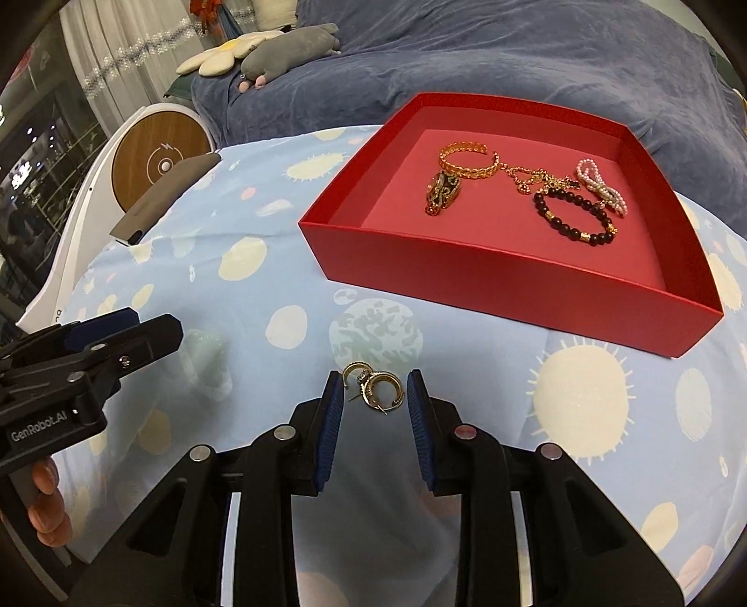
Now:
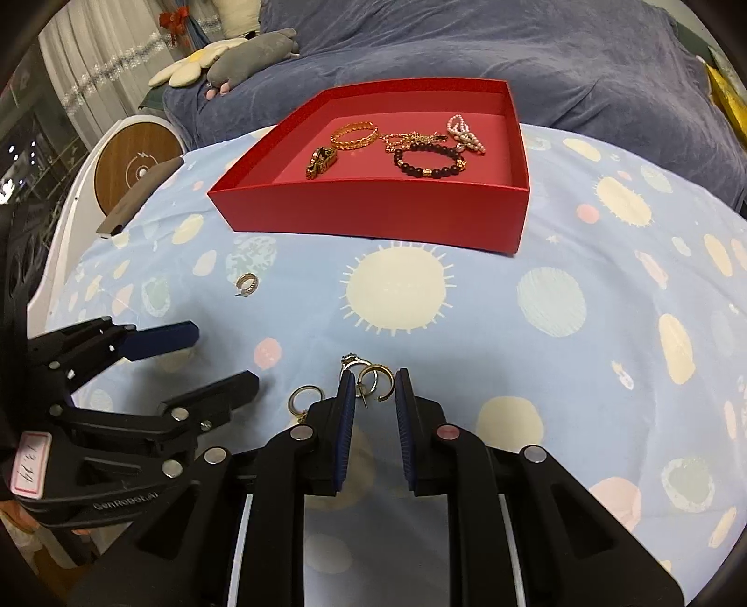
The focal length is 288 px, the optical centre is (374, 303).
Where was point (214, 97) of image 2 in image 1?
[247, 90]
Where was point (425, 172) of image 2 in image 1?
[583, 235]
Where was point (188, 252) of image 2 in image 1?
[251, 298]
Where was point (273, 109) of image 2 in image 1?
[316, 108]
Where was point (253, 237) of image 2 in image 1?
[369, 298]
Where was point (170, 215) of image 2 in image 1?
[210, 230]
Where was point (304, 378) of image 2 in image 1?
hidden
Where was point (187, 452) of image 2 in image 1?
on the gripper
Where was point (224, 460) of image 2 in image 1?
on the gripper
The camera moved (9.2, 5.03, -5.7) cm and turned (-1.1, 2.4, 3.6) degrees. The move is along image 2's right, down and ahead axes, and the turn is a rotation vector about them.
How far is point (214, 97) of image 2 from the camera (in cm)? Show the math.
Match in image 1: (247, 90)
Lens distortion: too large to triangulate
Depth by eye ≈ 82.6 cm
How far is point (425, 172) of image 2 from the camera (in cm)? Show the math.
Match in image 1: (583, 235)
Lens distortion: too large to triangulate
Depth by eye ≈ 21.8 cm
